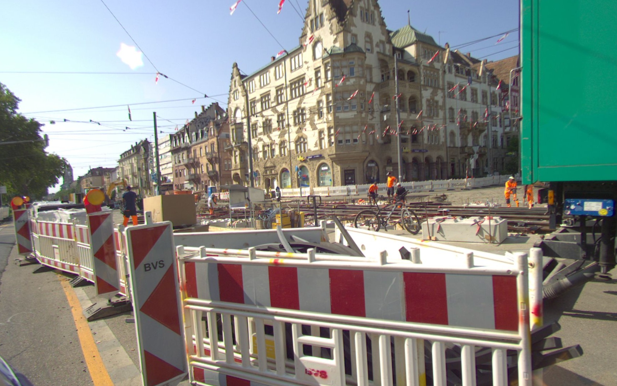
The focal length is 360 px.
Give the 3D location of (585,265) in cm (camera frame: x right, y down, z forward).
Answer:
(367, 94, 485)

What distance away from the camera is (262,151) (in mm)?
54509

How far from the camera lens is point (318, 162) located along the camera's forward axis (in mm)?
44017

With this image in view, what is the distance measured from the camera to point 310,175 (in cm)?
4543

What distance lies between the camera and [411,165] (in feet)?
143

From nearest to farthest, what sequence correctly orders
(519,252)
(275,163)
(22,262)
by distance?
(519,252) → (22,262) → (275,163)

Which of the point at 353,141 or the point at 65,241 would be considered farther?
the point at 353,141

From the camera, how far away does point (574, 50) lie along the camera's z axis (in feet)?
9.78

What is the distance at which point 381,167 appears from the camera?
4330 cm

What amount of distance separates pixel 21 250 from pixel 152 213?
7.99 m

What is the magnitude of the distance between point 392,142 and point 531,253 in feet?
127

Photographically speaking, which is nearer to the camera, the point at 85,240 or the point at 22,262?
the point at 85,240

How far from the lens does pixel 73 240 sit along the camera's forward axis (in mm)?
6150

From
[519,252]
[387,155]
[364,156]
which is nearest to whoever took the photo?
[519,252]

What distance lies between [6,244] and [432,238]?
1284cm

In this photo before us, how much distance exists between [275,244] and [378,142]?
36.8m

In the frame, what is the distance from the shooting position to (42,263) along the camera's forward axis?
8.08 meters

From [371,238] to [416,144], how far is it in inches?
1562

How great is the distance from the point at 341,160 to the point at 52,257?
34746mm

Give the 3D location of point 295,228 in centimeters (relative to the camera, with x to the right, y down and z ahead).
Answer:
(-40, 105, 1079)

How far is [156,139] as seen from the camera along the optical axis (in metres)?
32.3

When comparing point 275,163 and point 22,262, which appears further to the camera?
point 275,163

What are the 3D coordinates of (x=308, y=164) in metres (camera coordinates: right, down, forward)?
(0.02, -3.54, 45.62)
